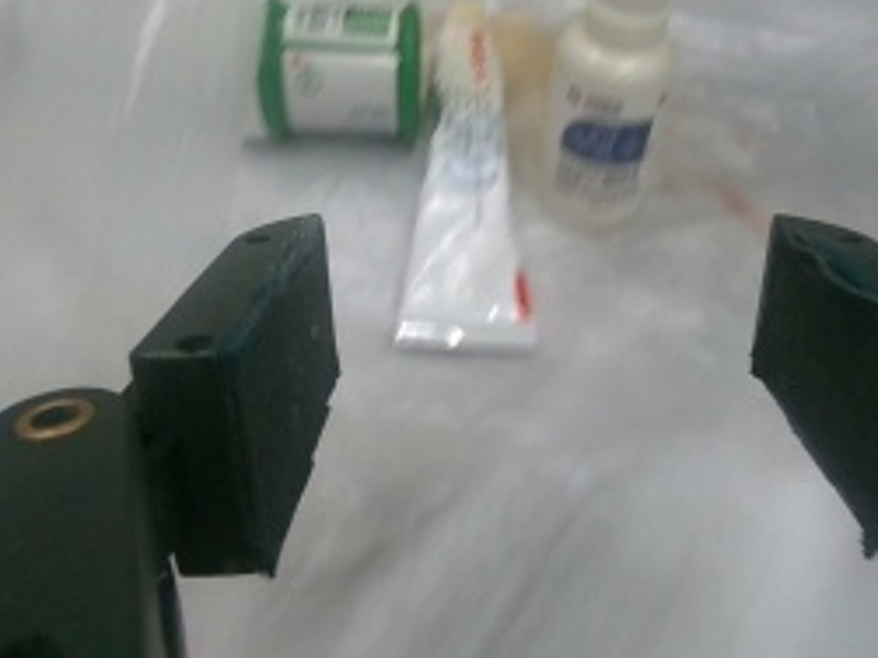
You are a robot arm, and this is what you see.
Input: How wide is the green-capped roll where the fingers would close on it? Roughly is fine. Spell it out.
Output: four centimetres
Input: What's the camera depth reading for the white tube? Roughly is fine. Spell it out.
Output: twenty centimetres
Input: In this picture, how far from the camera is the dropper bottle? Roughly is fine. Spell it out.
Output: eighteen centimetres
